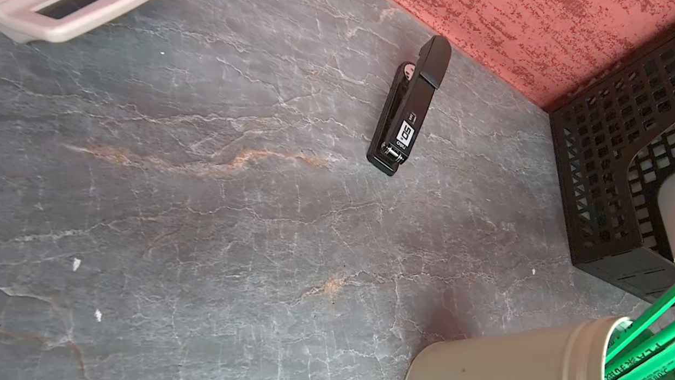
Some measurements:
Could you tell me how long the black stapler located at (419, 77) is in the real world? A rough figure will do. Use a full sentence.

Taking its longest dimension, the black stapler located at (419, 77) measures about 149 mm.

How far from the camera would you say the black stapler located at (419, 77) is? A rough figure will do. Use a full sentence.

The black stapler located at (419, 77) is at a depth of 360 mm.

